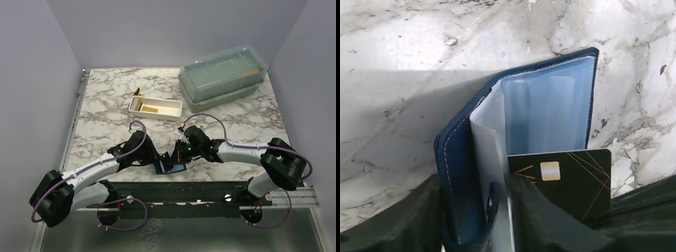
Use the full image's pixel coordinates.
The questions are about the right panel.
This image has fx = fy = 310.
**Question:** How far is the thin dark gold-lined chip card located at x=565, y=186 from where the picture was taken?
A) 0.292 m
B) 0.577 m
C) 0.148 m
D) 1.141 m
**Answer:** C

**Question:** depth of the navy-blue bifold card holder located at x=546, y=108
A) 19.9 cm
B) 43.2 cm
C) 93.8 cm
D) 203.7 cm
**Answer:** A

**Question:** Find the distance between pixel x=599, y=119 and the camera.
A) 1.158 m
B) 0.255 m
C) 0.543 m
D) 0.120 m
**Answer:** B

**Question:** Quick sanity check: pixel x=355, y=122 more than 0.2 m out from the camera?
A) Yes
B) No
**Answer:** B

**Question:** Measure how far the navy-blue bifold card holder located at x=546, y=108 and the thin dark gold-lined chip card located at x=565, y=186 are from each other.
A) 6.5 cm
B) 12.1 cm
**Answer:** A

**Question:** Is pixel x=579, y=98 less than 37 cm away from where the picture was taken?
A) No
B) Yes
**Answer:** B

